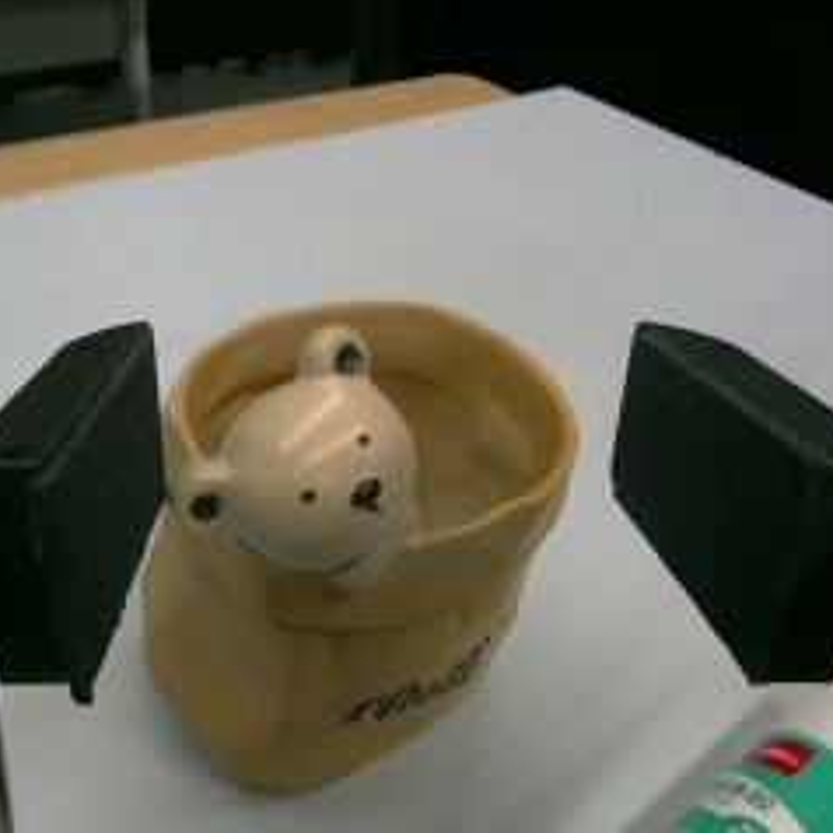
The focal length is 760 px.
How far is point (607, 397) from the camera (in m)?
0.282
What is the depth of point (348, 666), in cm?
13.5
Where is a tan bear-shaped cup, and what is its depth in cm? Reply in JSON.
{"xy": [376, 432], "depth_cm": 10.3}
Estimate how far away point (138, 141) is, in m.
0.443
